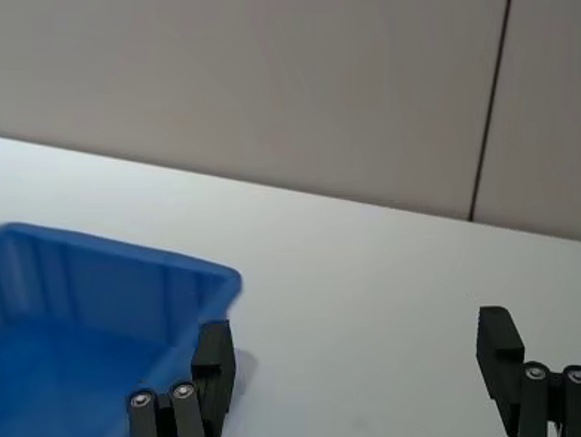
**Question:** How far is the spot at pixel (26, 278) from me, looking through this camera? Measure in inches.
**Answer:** 16.5 in.

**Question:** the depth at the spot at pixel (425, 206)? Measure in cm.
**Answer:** 57.8 cm.

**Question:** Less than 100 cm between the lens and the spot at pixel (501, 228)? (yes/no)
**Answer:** Yes.

